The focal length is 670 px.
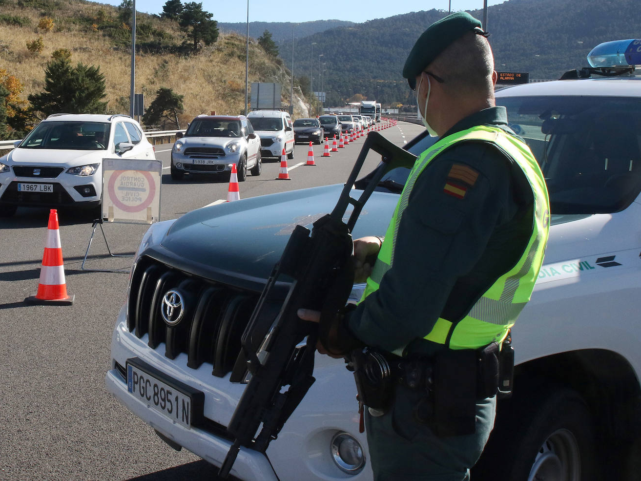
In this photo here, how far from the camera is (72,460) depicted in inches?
132

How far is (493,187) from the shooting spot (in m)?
1.64

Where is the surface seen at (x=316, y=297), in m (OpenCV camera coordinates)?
(-0.01, 0.16, 1.92)

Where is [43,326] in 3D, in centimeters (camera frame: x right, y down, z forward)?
(-223, 69, 541)

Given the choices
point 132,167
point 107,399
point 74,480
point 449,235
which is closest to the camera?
point 449,235

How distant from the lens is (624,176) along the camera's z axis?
10.1 ft

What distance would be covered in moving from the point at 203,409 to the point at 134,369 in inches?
19.2

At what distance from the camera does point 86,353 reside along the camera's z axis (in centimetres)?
482

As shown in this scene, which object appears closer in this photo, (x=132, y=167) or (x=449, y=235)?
(x=449, y=235)

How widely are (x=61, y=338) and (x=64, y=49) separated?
61531 millimetres

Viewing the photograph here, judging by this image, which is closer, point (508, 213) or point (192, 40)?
point (508, 213)

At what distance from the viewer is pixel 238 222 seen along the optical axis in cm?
322

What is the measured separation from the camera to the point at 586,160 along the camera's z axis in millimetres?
3305

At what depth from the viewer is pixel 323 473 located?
2.34 m

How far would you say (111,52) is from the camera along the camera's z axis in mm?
66460

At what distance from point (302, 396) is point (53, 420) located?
7.45 feet

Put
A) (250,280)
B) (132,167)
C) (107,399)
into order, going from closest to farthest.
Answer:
1. (250,280)
2. (107,399)
3. (132,167)

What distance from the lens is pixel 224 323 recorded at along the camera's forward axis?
2.60 m

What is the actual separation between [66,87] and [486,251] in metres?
36.5

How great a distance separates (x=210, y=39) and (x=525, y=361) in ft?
258

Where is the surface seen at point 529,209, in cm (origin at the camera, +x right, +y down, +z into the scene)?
(53, -8, 172)

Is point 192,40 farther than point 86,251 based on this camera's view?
Yes

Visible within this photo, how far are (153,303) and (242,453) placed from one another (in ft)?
2.77
